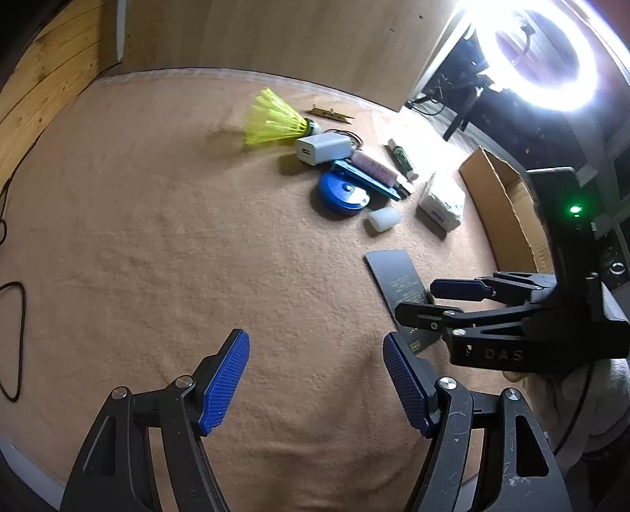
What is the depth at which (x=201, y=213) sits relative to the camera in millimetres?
179

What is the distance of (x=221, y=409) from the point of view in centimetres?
7.4

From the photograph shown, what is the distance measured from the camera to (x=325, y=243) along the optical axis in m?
0.203

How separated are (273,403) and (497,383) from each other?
0.256 meters

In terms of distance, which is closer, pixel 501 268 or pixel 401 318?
pixel 401 318

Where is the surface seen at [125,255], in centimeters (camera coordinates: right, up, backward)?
(-14.8, 1.0, -14.5)

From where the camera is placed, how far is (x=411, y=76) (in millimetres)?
308

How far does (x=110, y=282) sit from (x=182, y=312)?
0.068m

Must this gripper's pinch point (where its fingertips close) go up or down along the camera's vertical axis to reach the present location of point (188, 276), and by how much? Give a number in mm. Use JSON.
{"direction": "up", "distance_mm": 29}

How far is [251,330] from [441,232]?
237mm

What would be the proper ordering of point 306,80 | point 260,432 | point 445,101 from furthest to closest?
point 445,101, point 306,80, point 260,432

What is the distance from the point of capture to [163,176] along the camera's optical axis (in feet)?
0.589

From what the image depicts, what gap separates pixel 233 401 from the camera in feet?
0.441

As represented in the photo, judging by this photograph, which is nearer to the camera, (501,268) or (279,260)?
(279,260)

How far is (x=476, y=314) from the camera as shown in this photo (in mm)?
121

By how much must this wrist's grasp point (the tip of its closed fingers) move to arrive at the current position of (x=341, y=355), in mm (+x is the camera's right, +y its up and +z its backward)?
(19, -30, -39)

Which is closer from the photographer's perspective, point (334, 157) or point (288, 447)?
point (288, 447)

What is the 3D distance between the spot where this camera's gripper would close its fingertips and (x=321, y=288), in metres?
0.058

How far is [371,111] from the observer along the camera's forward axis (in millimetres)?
329

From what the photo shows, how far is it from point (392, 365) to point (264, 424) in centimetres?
9.7

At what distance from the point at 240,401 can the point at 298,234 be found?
13.5 cm

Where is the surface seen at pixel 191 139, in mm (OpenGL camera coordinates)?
(-131, 136, -205)

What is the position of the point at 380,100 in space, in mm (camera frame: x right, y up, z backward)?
(120, 310, -356)

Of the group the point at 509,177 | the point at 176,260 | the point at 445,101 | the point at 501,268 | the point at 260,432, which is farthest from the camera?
the point at 445,101

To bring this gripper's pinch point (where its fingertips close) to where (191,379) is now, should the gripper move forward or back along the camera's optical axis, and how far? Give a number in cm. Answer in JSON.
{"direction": "back", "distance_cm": 5.8}

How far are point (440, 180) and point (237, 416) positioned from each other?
1.047ft

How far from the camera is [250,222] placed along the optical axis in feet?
0.620
